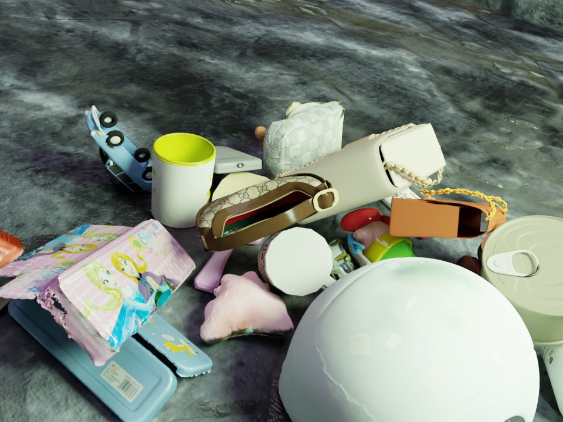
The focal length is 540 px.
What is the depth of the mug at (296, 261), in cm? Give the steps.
Opposite edges: (257, 261), (332, 261)
True size ~ 8.8 cm
Size in the image = 332 - 257 = 75 px
Distance = focal length * true size / size in the image = 540 * 8.8 / 75 = 63.4 cm
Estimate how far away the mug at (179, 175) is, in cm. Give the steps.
Opposite edges: (184, 132), (182, 228)
True size ~ 13.1 cm
Size in the image = sqrt((184 - 182)**2 + (228 - 132)**2) = 96 px
Distance = focal length * true size / size in the image = 540 * 13.1 / 96 = 73.7 cm
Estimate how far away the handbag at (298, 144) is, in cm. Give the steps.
Opposite edges: (262, 150), (344, 113)
True size ~ 14.8 cm
Size in the image = sqrt((344 - 262)**2 + (150 - 113)**2) = 90 px
Distance = focal length * true size / size in the image = 540 * 14.8 / 90 = 88.8 cm
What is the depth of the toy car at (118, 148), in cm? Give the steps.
Opposite edges: (85, 114), (151, 184)
True size ~ 13.6 cm
Size in the image = sqrt((151 - 85)**2 + (184 - 114)**2) = 96 px
Distance = focal length * true size / size in the image = 540 * 13.6 / 96 = 76.5 cm
